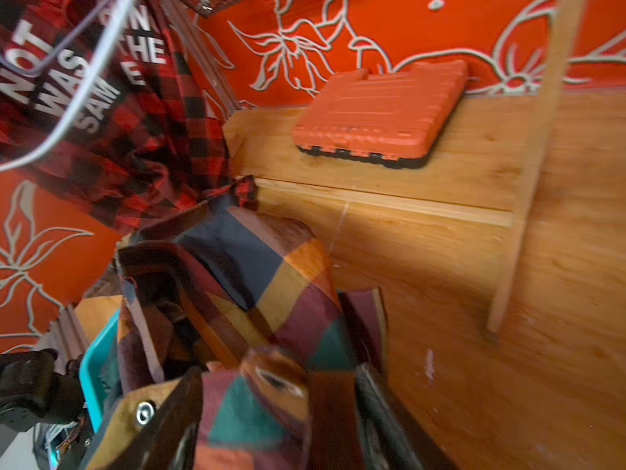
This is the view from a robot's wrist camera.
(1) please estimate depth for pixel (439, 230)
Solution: around 37.7 cm
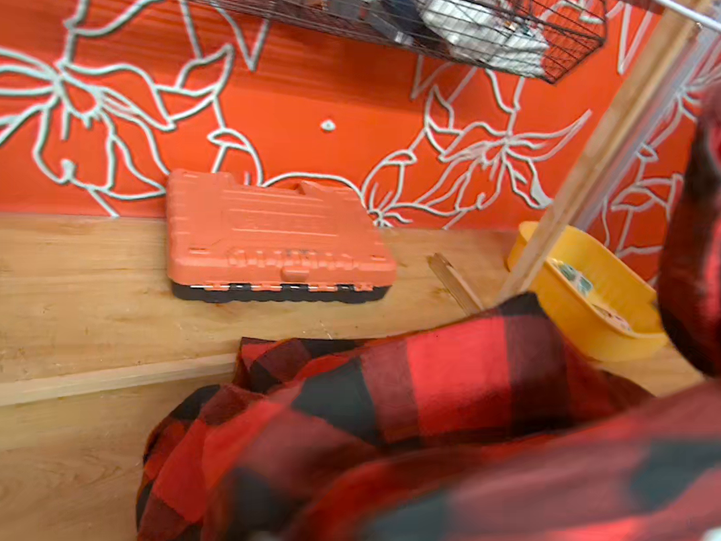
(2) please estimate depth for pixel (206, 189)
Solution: around 55.3 cm
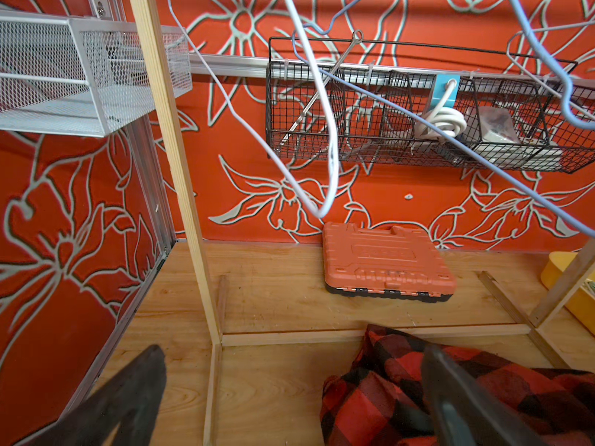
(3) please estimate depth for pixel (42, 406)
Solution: around 35.2 cm
